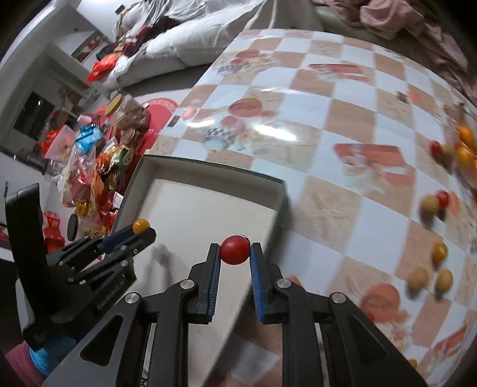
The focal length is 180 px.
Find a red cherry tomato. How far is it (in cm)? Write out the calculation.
Location: (234, 251)
Endpoints: (234, 235), (234, 264)
Size in pixels = 264 - 235 = 29 px
Physical size ≈ 1.9 cm
Distance = focal length × physical size / size in pixels = 180 × 1.9 / 29 = 11.8 cm
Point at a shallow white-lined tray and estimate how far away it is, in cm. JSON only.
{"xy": [194, 203], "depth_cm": 22.3}
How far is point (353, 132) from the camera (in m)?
0.174
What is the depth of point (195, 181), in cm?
23.2
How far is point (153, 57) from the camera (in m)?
1.001
